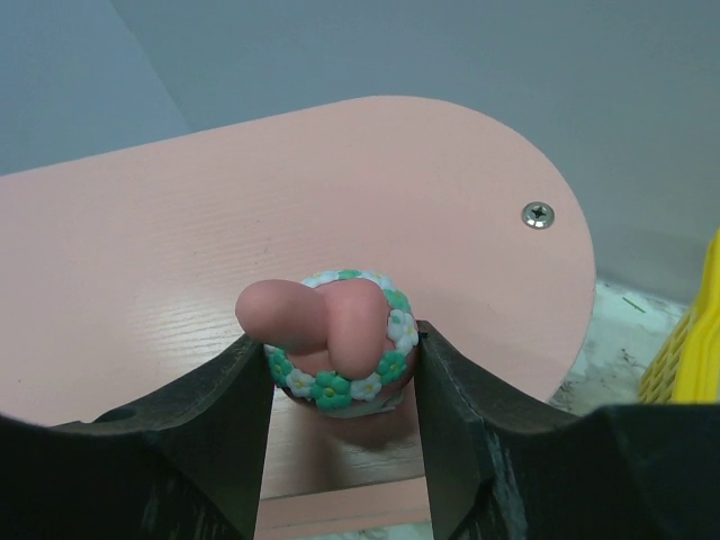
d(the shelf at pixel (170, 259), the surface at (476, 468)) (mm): 175
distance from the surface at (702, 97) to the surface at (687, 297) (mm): 265
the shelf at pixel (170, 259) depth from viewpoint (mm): 200
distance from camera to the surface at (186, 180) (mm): 222
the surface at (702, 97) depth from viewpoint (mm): 323
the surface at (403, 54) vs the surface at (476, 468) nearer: surface at (476, 468)
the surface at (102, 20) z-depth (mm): 540
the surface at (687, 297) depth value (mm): 498
